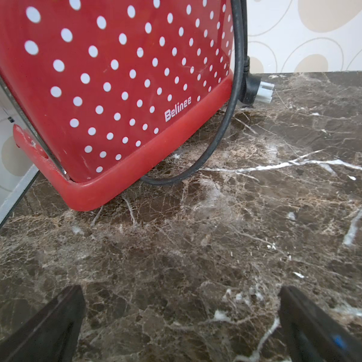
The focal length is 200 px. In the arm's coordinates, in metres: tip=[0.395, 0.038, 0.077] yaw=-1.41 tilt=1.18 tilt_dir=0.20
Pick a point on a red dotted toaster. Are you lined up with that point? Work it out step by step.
Red dotted toaster: pixel (113, 93)
Spot straight below the gripper: (189, 321)
Error right in the image ≈ -0.048 m
Error up in the image ≈ 0.127 m
Image right, in the arm's axes = (cos(yaw), sin(yaw)) = (cos(-1.41), sin(-1.41)) = (0.160, -0.987)
Image up, in the arm's axes = (-sin(yaw), cos(yaw)) = (0.987, 0.160)
Move = error right × image right + error up × image up = -0.048 × (0.160, -0.987) + 0.127 × (0.987, 0.160) = (0.118, 0.068) m
Goal = tip + move = (0.395, 0.038) + (0.118, 0.068) = (0.513, 0.106) m
Distance to move = √(0.118² + 0.068²) = 0.136 m
Lined up (within 0.02 m)? 0.136 ≥ 0.02, so no
